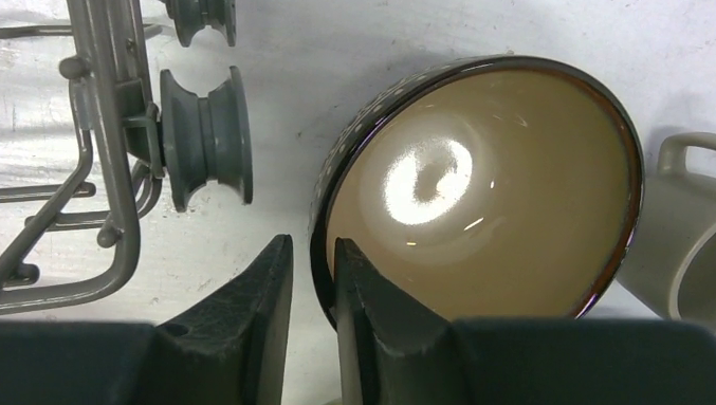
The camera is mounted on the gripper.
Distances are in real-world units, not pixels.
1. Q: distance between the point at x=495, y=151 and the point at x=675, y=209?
0.084 m
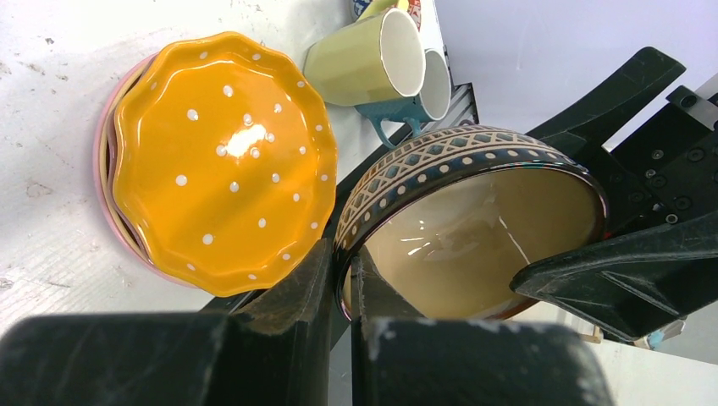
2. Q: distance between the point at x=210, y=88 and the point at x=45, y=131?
0.105 m
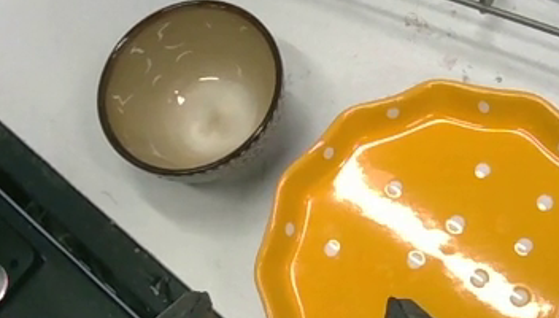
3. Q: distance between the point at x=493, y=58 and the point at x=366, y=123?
0.116 m
